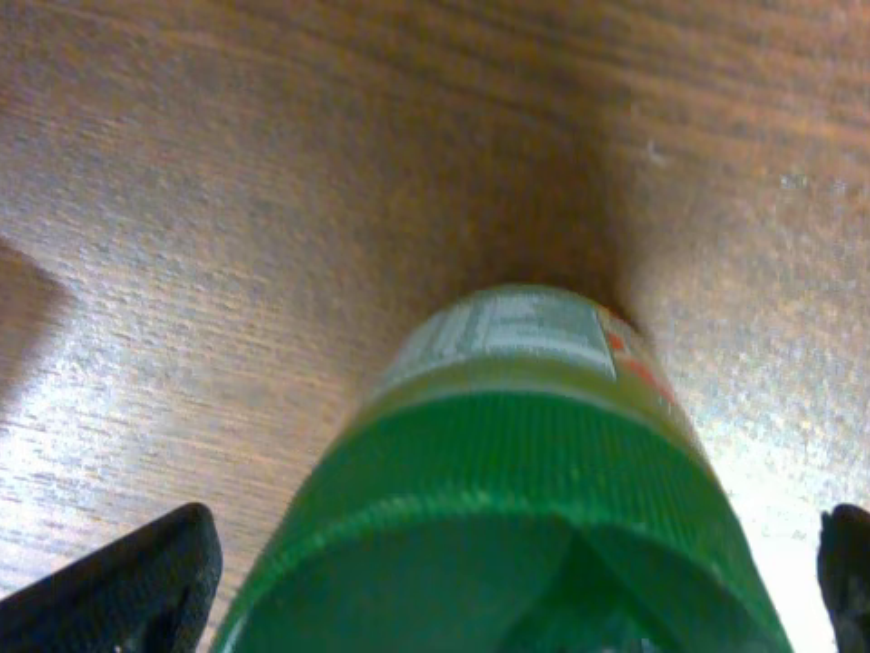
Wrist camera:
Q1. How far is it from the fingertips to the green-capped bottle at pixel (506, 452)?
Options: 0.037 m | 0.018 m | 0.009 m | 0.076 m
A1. 0.037 m

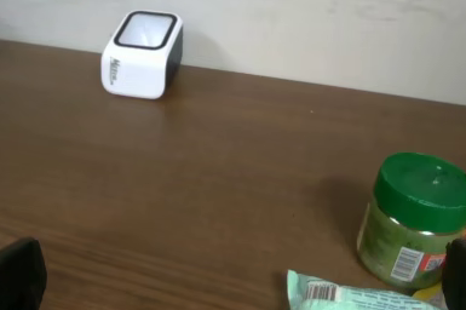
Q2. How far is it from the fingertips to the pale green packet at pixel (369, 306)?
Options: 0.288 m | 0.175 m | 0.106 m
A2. 0.175 m

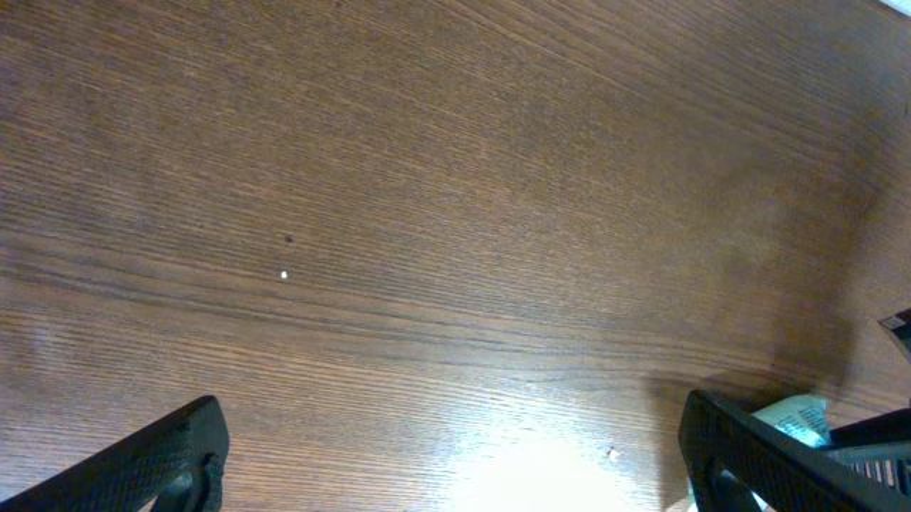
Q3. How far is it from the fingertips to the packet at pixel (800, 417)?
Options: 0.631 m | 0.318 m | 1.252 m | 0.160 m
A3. 0.318 m

